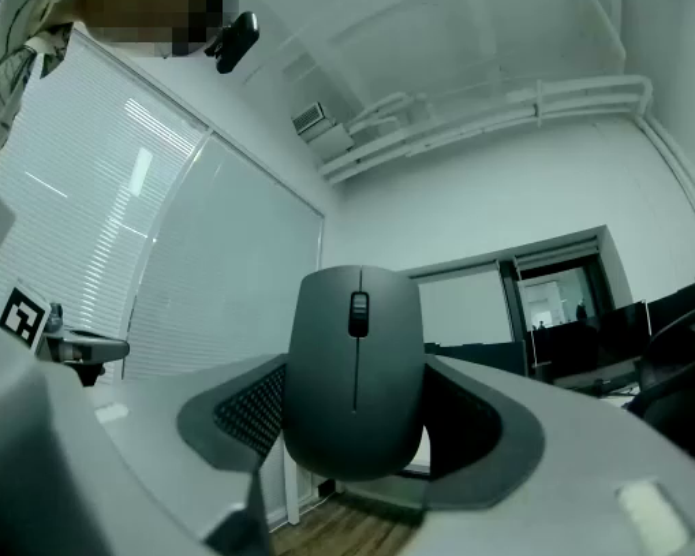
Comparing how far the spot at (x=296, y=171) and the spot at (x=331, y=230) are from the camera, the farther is the spot at (x=331, y=230).
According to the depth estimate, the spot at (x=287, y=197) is 1.51 meters from the camera.
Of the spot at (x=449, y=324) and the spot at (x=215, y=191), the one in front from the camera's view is the spot at (x=215, y=191).
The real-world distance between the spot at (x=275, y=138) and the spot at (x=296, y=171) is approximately 0.33 meters.
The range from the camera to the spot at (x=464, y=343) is 1.29 meters.
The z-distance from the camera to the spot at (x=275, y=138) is 1.42 meters.
